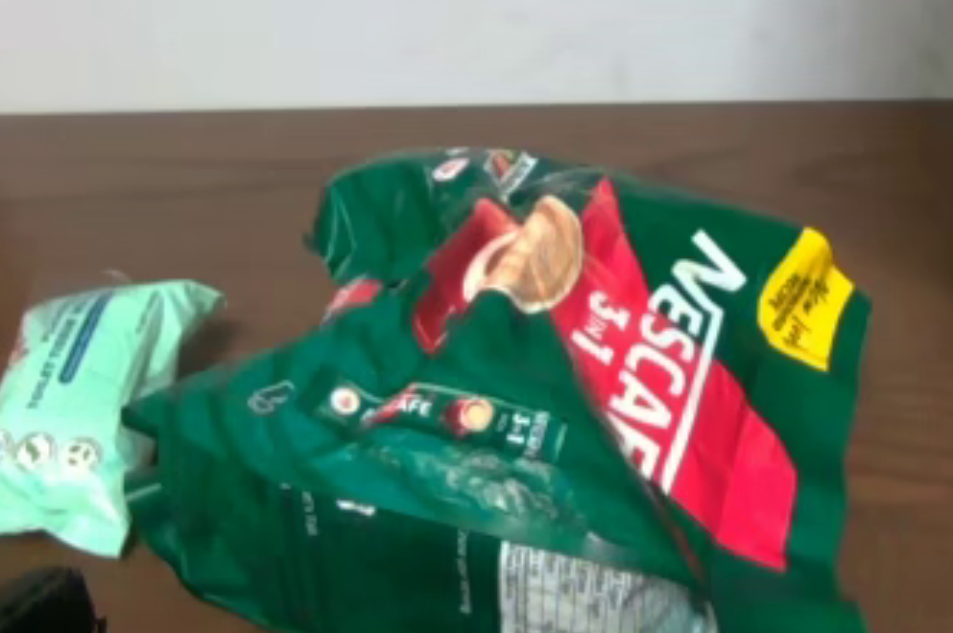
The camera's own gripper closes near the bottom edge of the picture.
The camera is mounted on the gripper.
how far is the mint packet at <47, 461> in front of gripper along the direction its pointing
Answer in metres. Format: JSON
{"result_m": 0.196}
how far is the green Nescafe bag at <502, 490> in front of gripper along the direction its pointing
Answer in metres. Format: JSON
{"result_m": 0.117}
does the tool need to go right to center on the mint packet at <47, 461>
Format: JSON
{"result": false}
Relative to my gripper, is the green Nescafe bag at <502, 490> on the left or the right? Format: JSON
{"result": "left"}
